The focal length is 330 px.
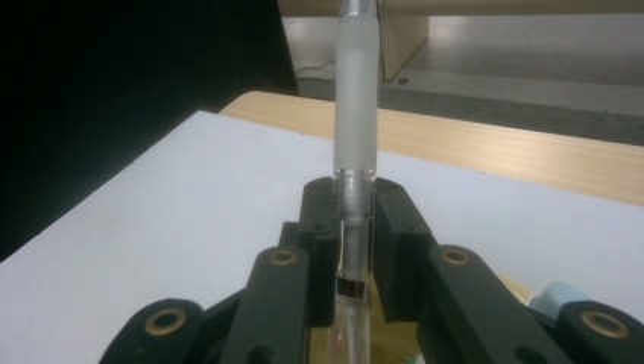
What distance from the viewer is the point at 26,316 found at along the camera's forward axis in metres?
0.282

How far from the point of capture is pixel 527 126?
1.312 meters

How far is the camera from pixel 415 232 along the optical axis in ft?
0.245

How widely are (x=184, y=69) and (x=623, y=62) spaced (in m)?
1.858

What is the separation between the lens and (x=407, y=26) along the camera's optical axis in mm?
1758

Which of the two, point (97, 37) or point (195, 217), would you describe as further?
point (97, 37)

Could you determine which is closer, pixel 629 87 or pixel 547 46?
pixel 629 87

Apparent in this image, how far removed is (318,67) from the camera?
2.056 m

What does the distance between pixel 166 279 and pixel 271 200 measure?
114 millimetres

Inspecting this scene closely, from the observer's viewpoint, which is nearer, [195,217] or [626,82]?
[195,217]

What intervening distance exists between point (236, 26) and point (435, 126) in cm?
104.4

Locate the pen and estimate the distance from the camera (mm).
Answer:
[354, 114], 92 mm

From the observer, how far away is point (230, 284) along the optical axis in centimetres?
26.3

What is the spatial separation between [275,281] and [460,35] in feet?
7.502

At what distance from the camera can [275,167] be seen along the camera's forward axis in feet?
1.174

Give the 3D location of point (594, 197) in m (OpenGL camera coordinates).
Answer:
(0.209, -0.012, -0.251)

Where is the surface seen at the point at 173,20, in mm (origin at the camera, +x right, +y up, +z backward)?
(-473, 519, -1052)

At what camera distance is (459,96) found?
60.74 inches
